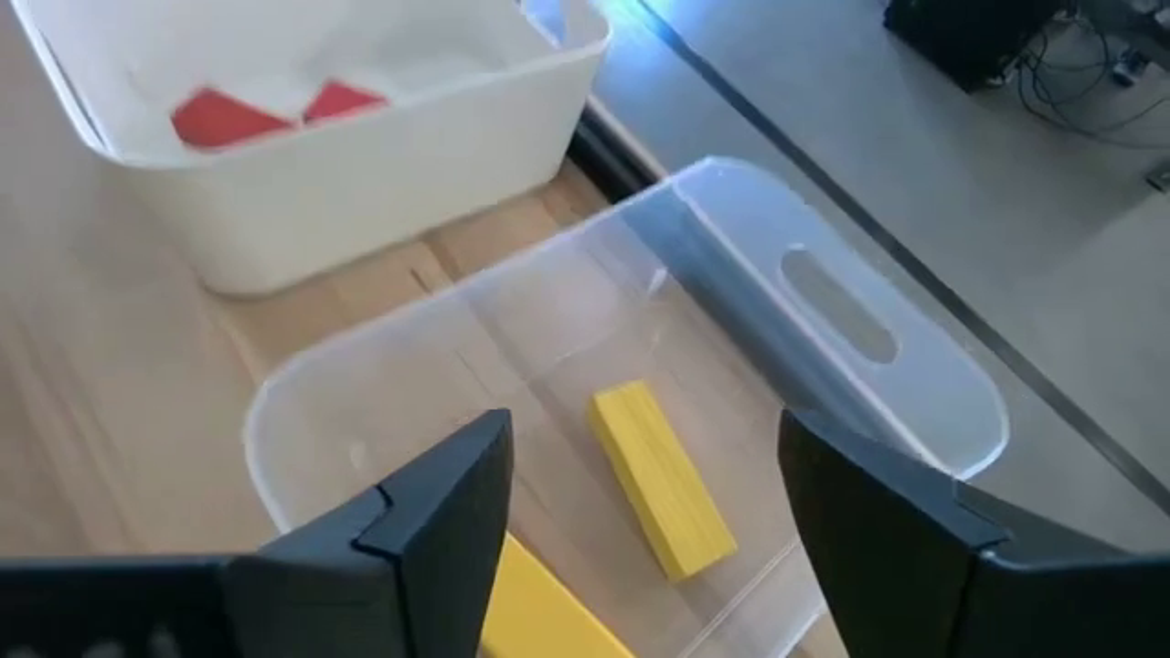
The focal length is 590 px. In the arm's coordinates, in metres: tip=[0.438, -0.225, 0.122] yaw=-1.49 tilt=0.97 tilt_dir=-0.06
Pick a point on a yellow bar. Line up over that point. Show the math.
Yellow bar: at (691, 541)
Going straight down, the gripper lands at: (552, 576)
Gap right in the picture ≈ 0.046 m
Gap up in the picture ≈ 0.010 m
Picture right, in the arm's axes = (cos(yaw), sin(yaw)) = (cos(-1.49), sin(-1.49)) = (0.081, -0.997)
Picture up, in the arm's axes = (-sin(yaw), cos(yaw)) = (0.997, 0.081)
Move = gap right × picture right + gap up × picture up = 0.046 × (0.081, -0.997) + 0.010 × (0.997, 0.081) = (0.014, -0.045) m
Goal = tip + move = (0.438, -0.225) + (0.014, -0.045) = (0.452, -0.270) m
Length of the move = √(0.014² + (-0.045)²) = 0.047 m
Lined up before the move (within 0.02 m)? 0.047 ≥ 0.02, so no
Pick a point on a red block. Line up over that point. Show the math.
Red block: at (216, 121)
Going straight down, the gripper lands at: (552, 576)
Gap right in the picture ≈ -0.165 m
Gap up in the picture ≈ 0.182 m
Picture right, in the arm's axes = (cos(yaw), sin(yaw)) = (cos(-1.49), sin(-1.49)) = (0.081, -0.997)
Picture up, in the arm's axes = (-sin(yaw), cos(yaw)) = (0.997, 0.081)
Move = gap right × picture right + gap up × picture up = -0.165 × (0.081, -0.997) + 0.182 × (0.997, 0.081) = (0.168, 0.179) m
Goal = tip + move = (0.438, -0.225) + (0.168, 0.179) = (0.606, -0.046) m
Length of the move = √(0.168² + 0.179²) = 0.245 m
Lined up before the move (within 0.02 m)? 0.245 ≥ 0.02, so no
